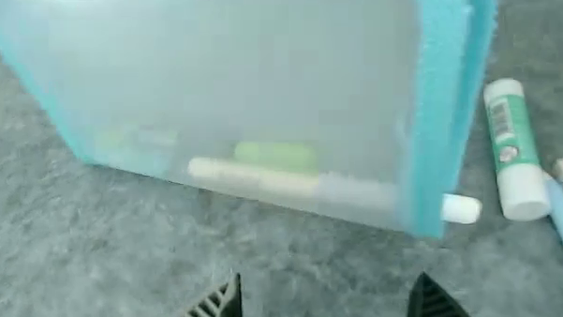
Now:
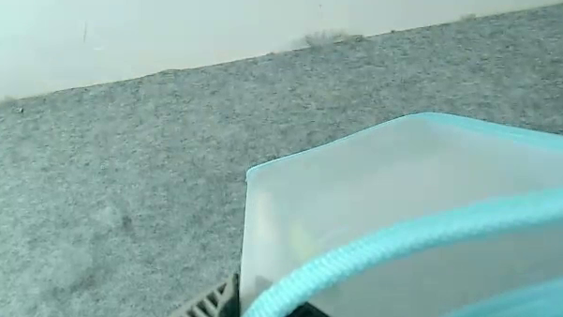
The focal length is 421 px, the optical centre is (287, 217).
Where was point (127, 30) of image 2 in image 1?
out of view
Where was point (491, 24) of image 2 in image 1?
out of view
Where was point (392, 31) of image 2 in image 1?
out of view
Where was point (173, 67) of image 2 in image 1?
out of view
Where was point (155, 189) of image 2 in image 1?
out of view
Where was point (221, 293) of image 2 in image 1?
on the gripper
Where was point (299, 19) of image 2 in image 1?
out of view
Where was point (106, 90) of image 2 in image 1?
out of view
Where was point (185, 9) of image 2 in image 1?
out of view
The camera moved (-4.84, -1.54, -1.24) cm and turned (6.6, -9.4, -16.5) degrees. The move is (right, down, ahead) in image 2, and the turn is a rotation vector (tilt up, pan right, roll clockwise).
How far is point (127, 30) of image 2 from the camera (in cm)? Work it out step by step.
In image 1: out of view, so can't triangulate
Depth by eye: about 38.1 cm
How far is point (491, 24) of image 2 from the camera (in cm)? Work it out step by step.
In image 1: out of view, so can't triangulate
Depth by eye: about 33.7 cm
